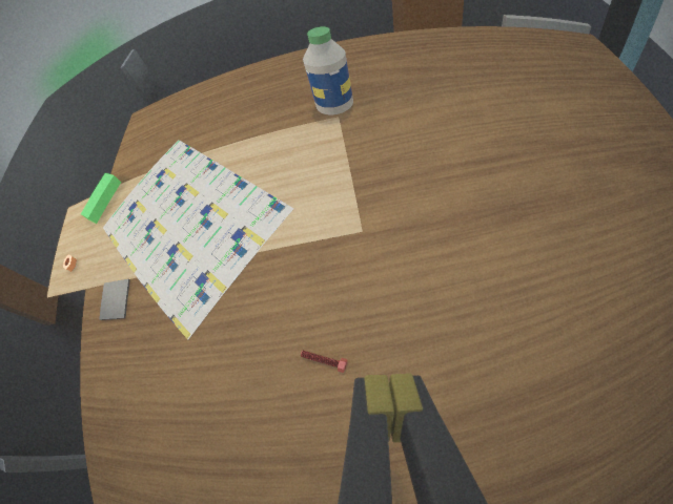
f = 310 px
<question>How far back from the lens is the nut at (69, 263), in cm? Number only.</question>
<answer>41.5</answer>
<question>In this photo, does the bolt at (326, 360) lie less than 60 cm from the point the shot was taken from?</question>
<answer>Yes.</answer>
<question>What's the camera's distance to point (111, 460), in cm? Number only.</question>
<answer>28.4</answer>
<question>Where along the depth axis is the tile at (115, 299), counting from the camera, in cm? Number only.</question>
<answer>37.8</answer>
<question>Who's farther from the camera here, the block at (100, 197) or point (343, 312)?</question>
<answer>block at (100, 197)</answer>
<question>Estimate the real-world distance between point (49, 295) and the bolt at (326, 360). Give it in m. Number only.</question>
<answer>0.544</answer>
